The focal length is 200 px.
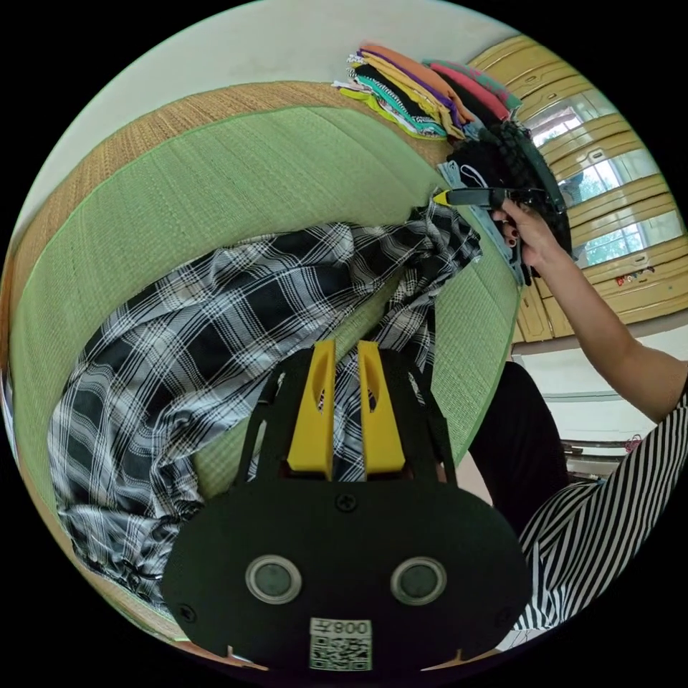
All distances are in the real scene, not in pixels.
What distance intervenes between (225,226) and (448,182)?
0.47 m

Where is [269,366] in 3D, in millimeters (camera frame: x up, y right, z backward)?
(-14, -65, -164)

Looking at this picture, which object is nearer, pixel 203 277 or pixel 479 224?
pixel 203 277

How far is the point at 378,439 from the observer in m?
0.07

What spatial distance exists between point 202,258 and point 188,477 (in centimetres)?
19.7

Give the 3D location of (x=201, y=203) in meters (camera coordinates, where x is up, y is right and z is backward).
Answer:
(0.163, -0.160, -0.153)

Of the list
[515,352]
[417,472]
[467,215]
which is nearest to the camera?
[417,472]

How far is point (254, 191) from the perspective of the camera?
0.18m

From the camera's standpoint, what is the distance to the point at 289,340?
0.17 meters

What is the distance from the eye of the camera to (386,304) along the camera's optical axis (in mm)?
217

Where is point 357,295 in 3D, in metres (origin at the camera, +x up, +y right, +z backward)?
(0.055, 0.012, -0.200)

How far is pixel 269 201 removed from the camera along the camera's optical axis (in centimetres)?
18.5

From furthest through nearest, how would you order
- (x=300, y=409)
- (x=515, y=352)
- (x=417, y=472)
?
1. (x=515, y=352)
2. (x=300, y=409)
3. (x=417, y=472)

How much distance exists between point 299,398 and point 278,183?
260 mm

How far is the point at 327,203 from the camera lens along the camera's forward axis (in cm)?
21.3

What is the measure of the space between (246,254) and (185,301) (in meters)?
0.07

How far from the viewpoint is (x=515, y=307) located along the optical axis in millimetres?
344

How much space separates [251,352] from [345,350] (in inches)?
3.38

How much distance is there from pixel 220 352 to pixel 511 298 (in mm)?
512

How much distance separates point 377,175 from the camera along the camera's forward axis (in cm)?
25.7

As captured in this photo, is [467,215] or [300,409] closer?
[300,409]

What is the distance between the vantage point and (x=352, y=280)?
202mm

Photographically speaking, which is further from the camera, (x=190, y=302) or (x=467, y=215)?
(x=467, y=215)
